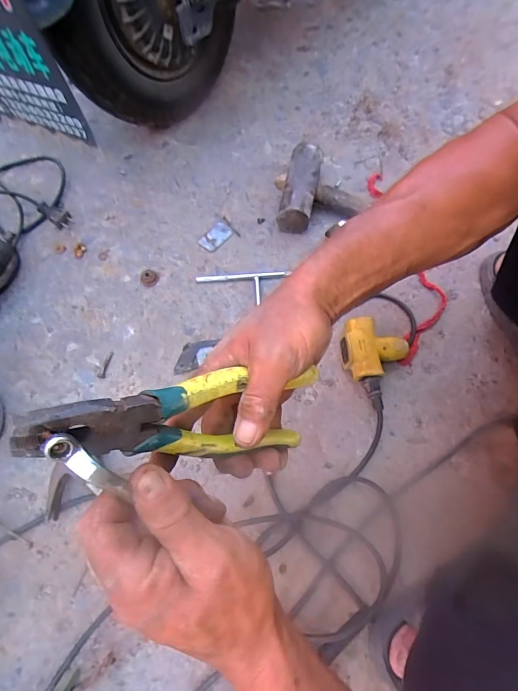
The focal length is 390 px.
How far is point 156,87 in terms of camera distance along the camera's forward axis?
2.049ft

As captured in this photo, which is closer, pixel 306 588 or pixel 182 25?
pixel 306 588

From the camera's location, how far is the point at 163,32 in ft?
1.892

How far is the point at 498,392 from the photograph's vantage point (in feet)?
1.793

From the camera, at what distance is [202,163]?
0.688 m

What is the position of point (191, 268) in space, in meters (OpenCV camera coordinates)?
(-0.105, -0.120, 0.607)

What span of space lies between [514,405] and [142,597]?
0.538 meters

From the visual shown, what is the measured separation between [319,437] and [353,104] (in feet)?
2.096

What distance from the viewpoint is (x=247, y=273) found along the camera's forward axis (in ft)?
1.955

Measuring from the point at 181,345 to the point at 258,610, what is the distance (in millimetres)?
402

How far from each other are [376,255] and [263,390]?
141 mm

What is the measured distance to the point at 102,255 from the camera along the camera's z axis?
24.13 inches

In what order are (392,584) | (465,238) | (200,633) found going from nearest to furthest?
(200,633) < (465,238) < (392,584)

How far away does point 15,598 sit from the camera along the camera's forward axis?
0.448 metres

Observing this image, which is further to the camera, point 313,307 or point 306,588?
point 306,588

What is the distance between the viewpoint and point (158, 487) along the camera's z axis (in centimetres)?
20.5

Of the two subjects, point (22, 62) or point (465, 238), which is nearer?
point (465, 238)

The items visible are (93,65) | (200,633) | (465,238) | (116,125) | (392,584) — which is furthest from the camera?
(116,125)

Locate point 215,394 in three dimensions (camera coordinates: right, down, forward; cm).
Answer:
(-2.7, 3.1, 24.6)

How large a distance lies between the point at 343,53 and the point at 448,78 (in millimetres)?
221

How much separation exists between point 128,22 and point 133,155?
18.7 centimetres

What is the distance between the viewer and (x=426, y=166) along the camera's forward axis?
312 mm

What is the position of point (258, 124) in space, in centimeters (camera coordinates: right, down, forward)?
(-0.1, -41.2, 73.2)
